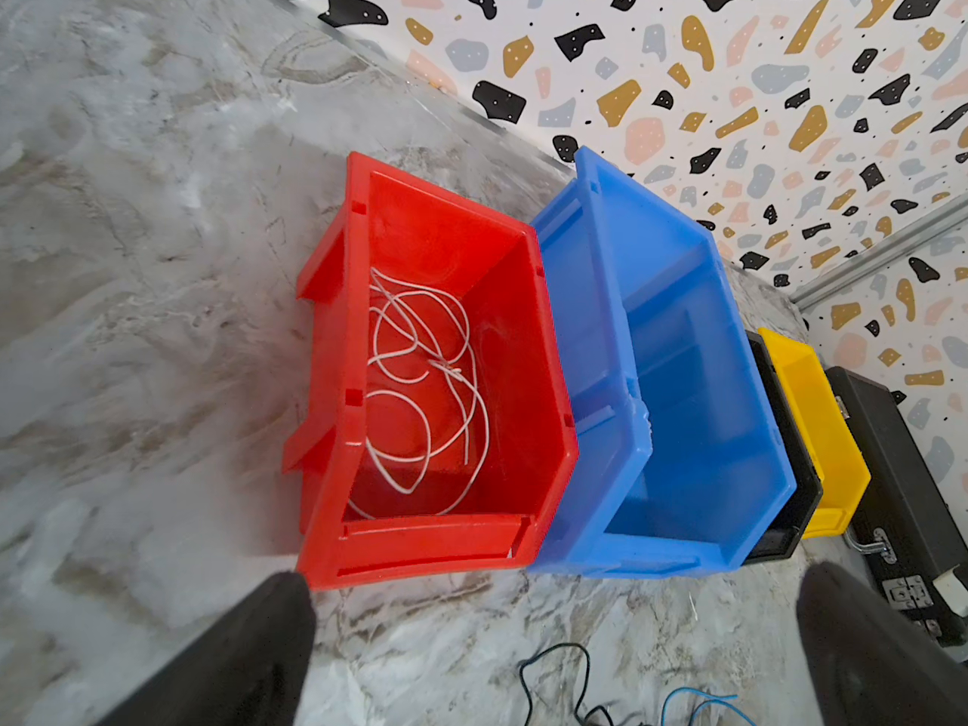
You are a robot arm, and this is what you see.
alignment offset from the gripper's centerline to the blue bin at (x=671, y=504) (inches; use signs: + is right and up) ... (+3.4, -8.0)
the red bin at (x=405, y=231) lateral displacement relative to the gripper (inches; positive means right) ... -3.4
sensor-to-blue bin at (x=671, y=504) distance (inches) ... 14.6
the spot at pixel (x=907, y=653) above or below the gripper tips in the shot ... below
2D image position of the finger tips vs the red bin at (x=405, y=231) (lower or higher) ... lower
